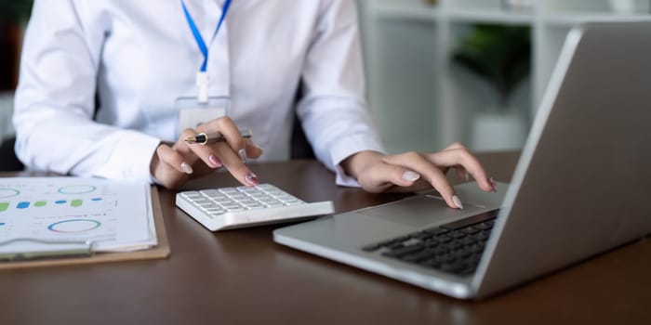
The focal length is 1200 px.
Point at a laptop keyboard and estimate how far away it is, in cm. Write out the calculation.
Location: (443, 245)
Edge pixels: (362, 249), (487, 238)
Span in pixels = √((487 - 362)² + (249 - 238)²) = 125 px
Real span ≈ 11.3 cm
Distance = focal length · real span / span in pixels = 1200 · 11.3 / 125 = 108.5 cm
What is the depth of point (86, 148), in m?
1.51
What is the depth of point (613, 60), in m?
0.97
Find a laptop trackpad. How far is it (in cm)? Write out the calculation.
Location: (421, 211)
Edge pixels: (358, 212), (485, 210)
Span in pixels = √((485 - 358)² + (212 - 210)²) = 127 px
Real span ≈ 13.1 cm
Distance = focal length · real span / span in pixels = 1200 · 13.1 / 127 = 123.8 cm
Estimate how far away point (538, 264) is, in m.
1.02
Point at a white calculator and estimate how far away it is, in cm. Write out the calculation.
Location: (247, 206)
Edge pixels: (177, 204), (333, 208)
Span in pixels = √((333 - 177)² + (208 - 204)²) = 156 px
Real span ≈ 16.1 cm
Distance = focal length · real span / span in pixels = 1200 · 16.1 / 156 = 123.8 cm
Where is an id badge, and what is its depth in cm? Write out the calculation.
Location: (200, 110)
Edge pixels: (179, 116), (230, 103)
Span in pixels = √((230 - 179)² + (116 - 103)²) = 53 px
Real span ≈ 7.0 cm
Distance = focal length · real span / span in pixels = 1200 · 7.0 / 53 = 158.5 cm
